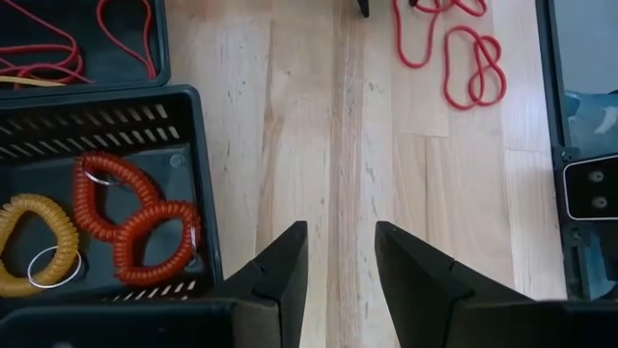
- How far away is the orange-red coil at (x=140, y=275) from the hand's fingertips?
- 13.3 centimetres.
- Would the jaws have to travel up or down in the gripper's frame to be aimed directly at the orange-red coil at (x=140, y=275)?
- Down.
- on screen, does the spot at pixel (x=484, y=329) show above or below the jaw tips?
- Below.
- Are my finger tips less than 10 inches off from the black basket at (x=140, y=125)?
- yes
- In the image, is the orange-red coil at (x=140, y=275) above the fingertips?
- No.
